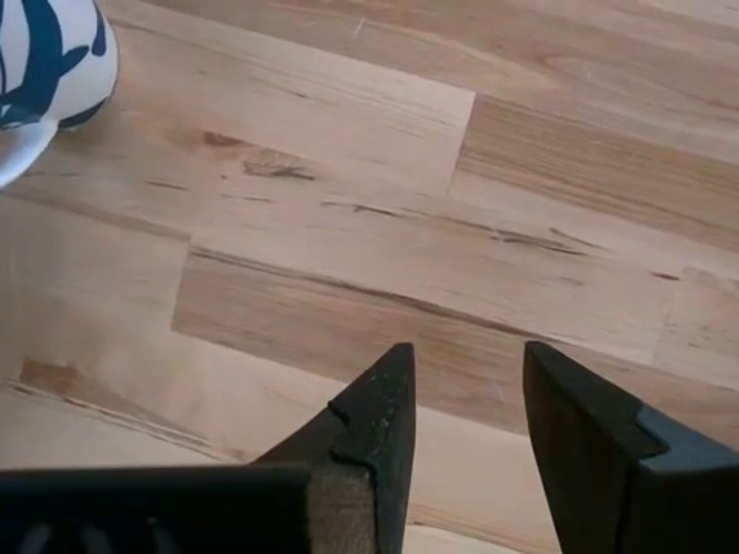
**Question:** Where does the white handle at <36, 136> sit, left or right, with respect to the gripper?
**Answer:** To center on the white handle at <36, 136>, the arm must translate left.

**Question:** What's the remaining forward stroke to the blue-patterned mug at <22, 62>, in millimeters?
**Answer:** The axial distance from the jaws to the blue-patterned mug at <22, 62> is 78 millimeters.

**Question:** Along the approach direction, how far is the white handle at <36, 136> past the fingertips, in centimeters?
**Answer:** The remaining forward travel before the fingers are even with the white handle at <36, 136> is 9.4 centimeters.

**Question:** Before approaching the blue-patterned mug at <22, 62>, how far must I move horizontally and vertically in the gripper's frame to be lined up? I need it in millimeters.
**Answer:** The sideways and vertical offset from the gripper's axis to the blue-patterned mug at <22, 62> is 141 millimeters left and 65 millimeters up.

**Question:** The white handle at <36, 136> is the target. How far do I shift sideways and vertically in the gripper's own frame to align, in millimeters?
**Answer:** Aligning the claw with the white handle at <36, 136> in the gripper's frame takes 155 millimeters left and 41 millimeters up.

